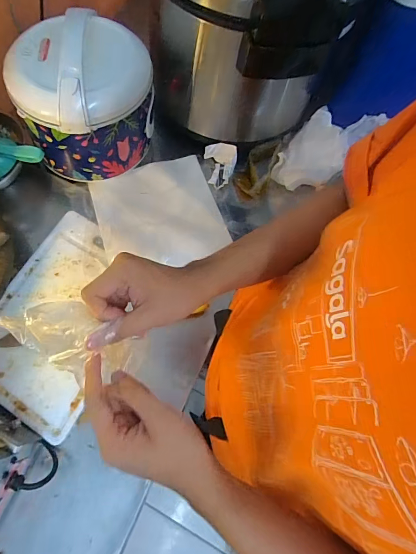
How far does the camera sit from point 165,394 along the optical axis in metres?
0.677

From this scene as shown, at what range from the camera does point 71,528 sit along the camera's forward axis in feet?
1.842

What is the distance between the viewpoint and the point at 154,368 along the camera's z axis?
672mm

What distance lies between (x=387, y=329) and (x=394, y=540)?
10.7cm

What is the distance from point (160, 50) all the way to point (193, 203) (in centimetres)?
31.4

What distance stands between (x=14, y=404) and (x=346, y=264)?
58.4cm

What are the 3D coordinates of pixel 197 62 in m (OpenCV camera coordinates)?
(-0.020, -0.409, 0.627)

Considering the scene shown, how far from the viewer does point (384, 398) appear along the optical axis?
0.222 meters

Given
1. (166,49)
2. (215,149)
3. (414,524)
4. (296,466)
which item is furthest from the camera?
(215,149)

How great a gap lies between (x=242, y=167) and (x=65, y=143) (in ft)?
1.342

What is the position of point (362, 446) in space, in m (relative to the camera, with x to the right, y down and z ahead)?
(0.086, 0.094, 0.230)

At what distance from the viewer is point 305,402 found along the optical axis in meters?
0.297

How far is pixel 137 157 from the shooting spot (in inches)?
28.58

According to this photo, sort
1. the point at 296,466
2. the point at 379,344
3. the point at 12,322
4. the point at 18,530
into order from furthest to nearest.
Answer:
1. the point at 18,530
2. the point at 12,322
3. the point at 296,466
4. the point at 379,344

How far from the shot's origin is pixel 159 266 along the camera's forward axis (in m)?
0.348

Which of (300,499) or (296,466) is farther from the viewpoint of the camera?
(300,499)

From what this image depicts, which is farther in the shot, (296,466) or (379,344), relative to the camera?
(296,466)

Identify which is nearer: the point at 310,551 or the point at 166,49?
the point at 310,551

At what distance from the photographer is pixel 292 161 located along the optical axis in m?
0.759

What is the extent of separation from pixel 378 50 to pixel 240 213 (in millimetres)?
387

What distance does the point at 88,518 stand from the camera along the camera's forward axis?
0.570 m

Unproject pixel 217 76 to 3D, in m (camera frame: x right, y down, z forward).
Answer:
(0.016, -0.381, 0.632)

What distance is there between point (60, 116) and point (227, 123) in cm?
33.8
